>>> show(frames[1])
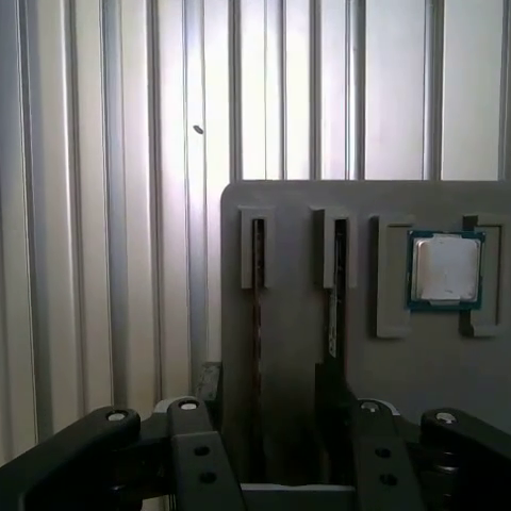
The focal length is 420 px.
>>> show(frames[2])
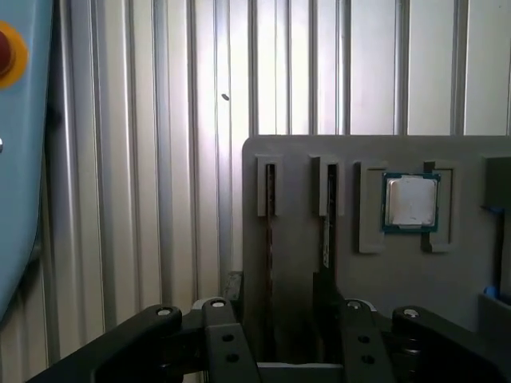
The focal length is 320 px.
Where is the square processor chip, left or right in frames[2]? right
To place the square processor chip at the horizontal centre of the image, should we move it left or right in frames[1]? left
